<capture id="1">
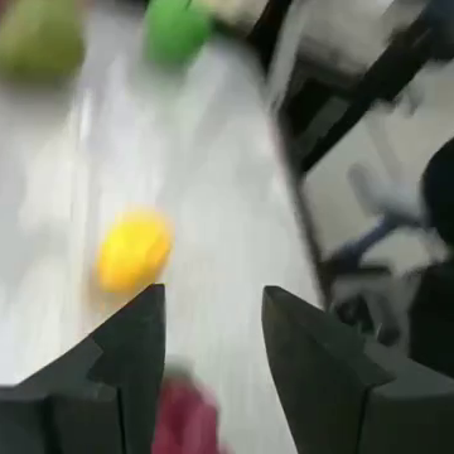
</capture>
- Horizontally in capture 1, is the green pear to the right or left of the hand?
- Left.
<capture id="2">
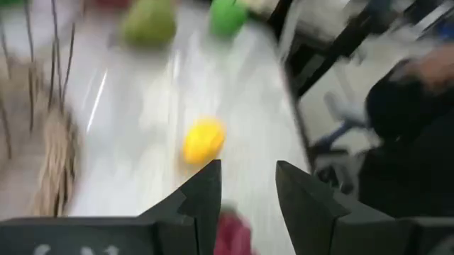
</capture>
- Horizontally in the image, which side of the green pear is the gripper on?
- Right.
